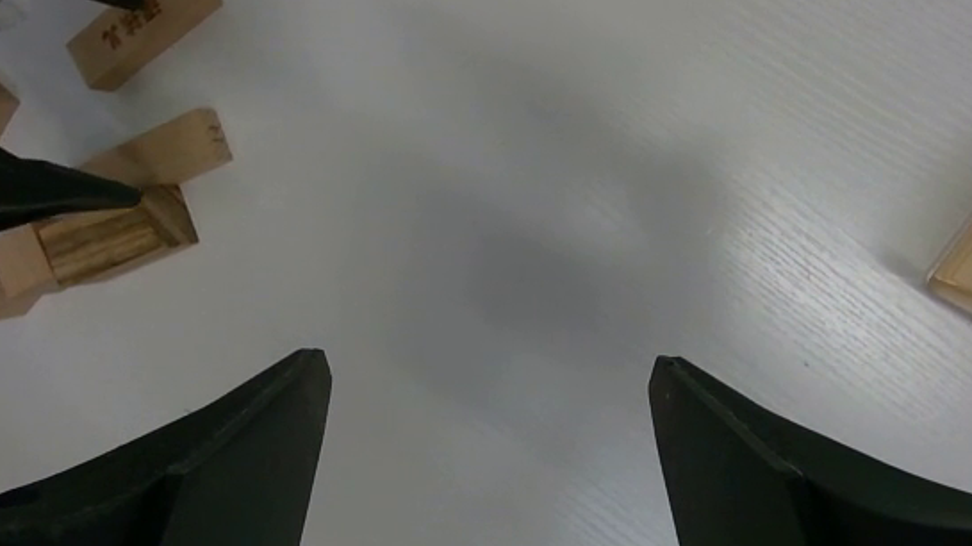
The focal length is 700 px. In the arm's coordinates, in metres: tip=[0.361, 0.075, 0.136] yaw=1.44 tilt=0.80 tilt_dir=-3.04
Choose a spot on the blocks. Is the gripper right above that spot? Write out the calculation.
Blocks: pixel (147, 22)
Going straight down, the gripper lands at: (572, 296)
Error right in the image ≈ -0.192 m
Error up in the image ≈ 0.124 m
Image right, in the arm's axes = (cos(yaw), sin(yaw)) = (cos(1.44), sin(1.44)) = (0.130, 0.991)
Image up, in the arm's axes = (-sin(yaw), cos(yaw)) = (-0.991, 0.130)
Move = error right × image right + error up × image up = -0.192 × (0.130, 0.991) + 0.124 × (-0.991, 0.130) = (-0.148, -0.174) m
New position = tip + move = (0.361, 0.075) + (-0.148, -0.174) = (0.213, -0.099) m
Length of the move = √((-0.148)² + (-0.174)²) = 0.228 m
Lined up (within 0.02 m)? 0.228 ≥ 0.02, so no
